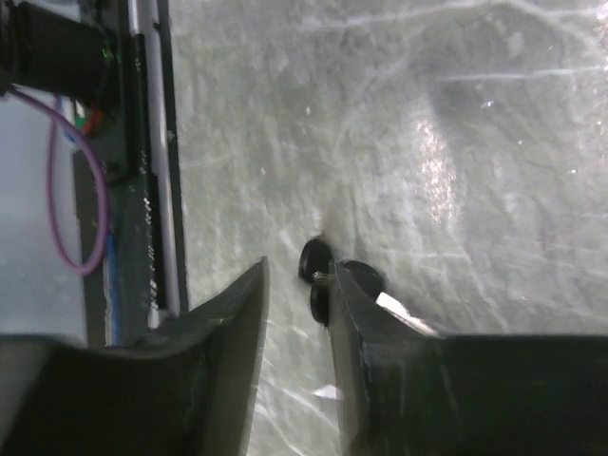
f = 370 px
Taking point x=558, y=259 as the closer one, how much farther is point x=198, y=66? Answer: 12.4 cm
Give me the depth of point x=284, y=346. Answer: 20.9 cm
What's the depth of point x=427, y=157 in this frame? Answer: 16.1 cm
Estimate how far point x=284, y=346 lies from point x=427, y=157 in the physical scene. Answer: 12.6 cm
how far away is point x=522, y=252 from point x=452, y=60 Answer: 8.3 cm
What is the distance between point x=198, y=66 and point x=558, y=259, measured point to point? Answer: 24.1 cm
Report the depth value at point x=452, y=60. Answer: 15.5 cm
